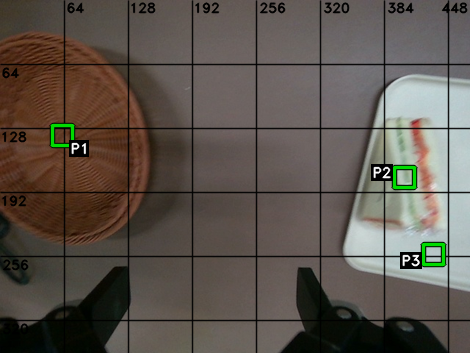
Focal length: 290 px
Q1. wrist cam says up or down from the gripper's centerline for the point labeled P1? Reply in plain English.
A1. In this camera frame, the fingers aim at the point labeled P1 once they move up.

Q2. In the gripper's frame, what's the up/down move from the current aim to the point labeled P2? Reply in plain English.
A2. To line the gripper up with the point labeled P2 in its own frame, it must move 3.0 cm up.

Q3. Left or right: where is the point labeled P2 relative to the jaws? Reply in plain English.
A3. The point labeled P2 lies to the gripper's right.

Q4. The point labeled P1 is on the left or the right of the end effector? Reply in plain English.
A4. To bring the tool in line with the point labeled P1, nudge it left.

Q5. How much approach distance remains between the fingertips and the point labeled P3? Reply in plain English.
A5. The gripper's remaining advance to be level with the point labeled P3 is 21.3 cm.

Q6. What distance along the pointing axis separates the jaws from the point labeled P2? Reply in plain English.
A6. Looking down the gripper's axis, the fingertips are behind the point labeled P2 by 15.7 cm.

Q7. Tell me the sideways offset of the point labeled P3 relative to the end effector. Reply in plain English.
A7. For the fingers to line up with the point labeled P3, the hand should shift 28.4 cm to the right.

